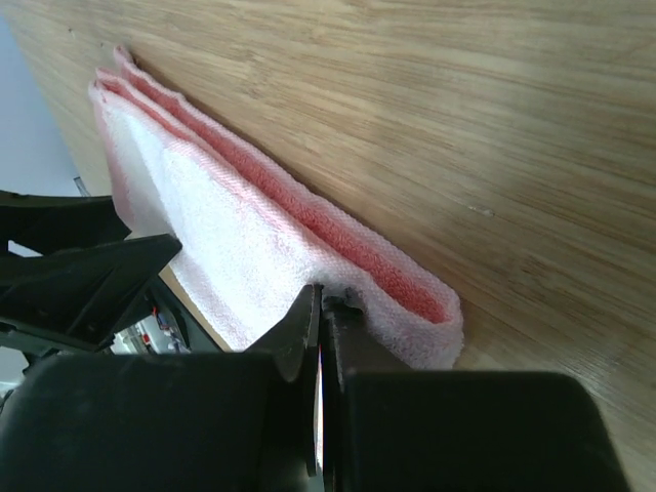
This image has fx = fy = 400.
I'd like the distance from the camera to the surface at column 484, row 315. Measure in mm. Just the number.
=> 105
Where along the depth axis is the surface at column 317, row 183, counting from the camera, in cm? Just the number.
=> 13.7
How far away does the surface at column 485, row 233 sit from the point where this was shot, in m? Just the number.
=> 0.093
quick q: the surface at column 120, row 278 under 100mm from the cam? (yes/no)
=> No
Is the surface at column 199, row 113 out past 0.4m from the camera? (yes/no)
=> No
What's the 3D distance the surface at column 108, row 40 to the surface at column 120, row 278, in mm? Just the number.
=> 141
